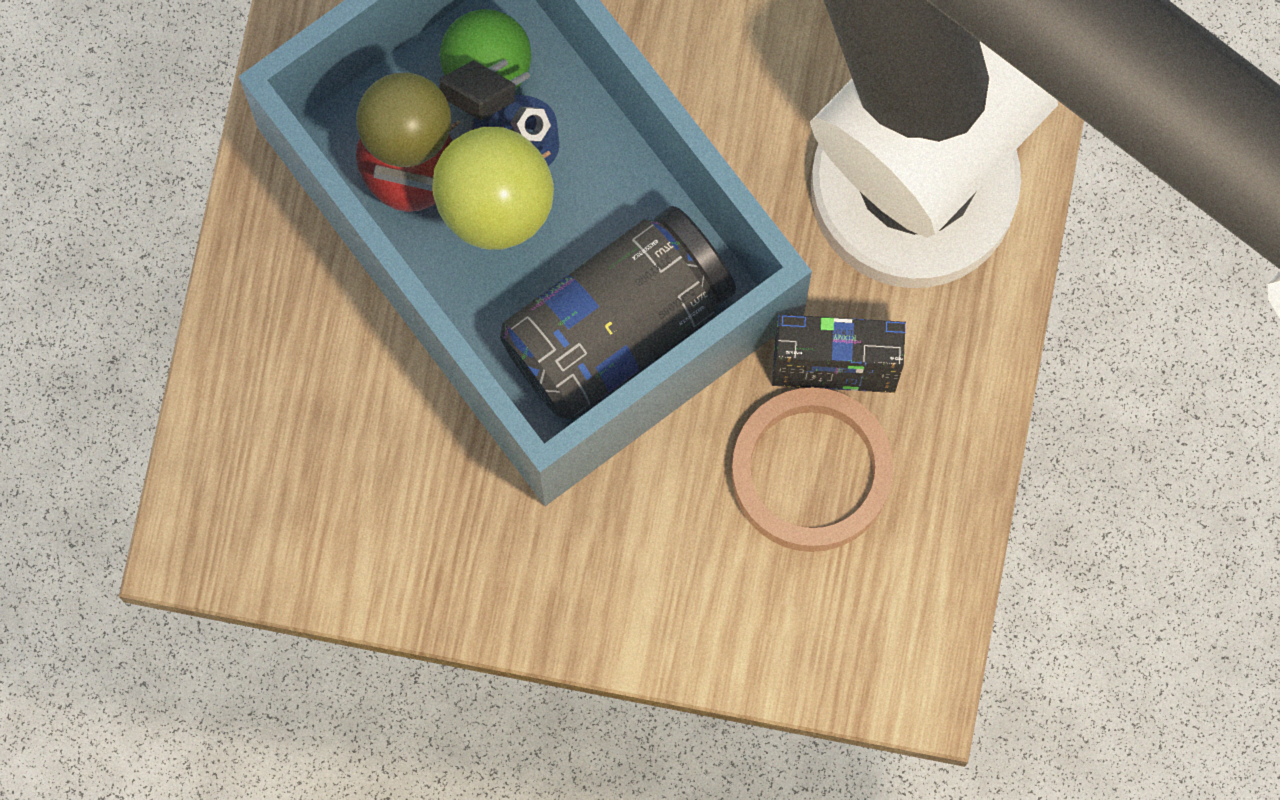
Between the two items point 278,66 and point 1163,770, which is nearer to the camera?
point 278,66

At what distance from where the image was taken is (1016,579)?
10.688 feet

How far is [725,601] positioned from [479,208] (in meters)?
0.292

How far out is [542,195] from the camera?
7.666 ft

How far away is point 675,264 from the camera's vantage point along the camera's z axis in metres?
2.377

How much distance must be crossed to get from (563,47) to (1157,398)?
3.166 feet

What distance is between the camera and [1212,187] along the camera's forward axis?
200.9 centimetres

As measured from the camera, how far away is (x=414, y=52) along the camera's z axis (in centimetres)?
247.8

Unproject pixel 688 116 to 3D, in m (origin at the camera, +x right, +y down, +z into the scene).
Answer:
(0.029, -0.168, 2.349)

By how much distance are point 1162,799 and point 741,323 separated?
1038 millimetres

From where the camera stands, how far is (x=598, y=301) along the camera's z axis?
237.3 centimetres

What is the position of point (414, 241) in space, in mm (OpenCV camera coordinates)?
(-140, -98, 2454)

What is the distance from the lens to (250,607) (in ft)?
7.917

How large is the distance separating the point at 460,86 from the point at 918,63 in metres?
0.348

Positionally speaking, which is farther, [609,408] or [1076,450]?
[1076,450]

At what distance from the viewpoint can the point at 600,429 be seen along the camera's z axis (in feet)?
7.604

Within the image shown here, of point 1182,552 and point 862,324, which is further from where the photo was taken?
point 1182,552
